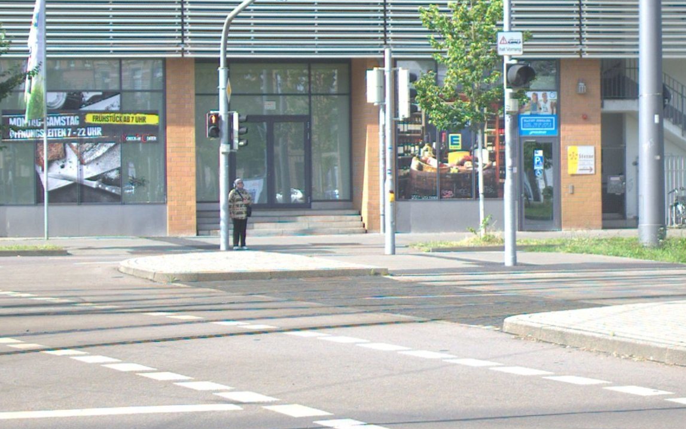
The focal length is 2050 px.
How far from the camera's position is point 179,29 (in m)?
53.0

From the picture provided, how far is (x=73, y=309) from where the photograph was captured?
69.7 feet

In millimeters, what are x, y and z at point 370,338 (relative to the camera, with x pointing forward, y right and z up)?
(16965, 227, -1015)

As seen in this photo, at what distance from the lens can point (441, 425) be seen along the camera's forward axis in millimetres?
11636

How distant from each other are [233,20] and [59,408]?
4160 cm

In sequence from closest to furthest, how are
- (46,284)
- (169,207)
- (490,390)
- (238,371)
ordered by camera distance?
(490,390) < (238,371) < (46,284) < (169,207)

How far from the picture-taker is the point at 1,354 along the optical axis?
51.4 ft

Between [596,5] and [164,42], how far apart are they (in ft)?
38.3

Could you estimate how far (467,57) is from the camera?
152 ft

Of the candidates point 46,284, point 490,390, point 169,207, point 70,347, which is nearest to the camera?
point 490,390

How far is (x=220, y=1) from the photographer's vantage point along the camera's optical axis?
5316 cm

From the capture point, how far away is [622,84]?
193 feet

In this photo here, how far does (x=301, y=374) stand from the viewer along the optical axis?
46.2ft

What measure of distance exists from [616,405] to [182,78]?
4180 cm

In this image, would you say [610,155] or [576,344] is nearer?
[576,344]

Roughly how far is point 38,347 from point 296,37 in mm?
37549

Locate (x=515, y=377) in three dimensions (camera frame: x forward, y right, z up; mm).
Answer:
(14086, 1186, -1114)

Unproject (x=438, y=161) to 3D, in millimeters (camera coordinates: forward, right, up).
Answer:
(54927, 2566, 1418)

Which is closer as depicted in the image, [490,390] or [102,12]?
[490,390]

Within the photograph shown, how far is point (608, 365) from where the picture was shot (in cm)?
1506

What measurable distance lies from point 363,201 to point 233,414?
44.7m

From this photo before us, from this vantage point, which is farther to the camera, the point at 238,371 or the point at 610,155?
the point at 610,155

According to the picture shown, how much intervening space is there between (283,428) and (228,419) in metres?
0.50
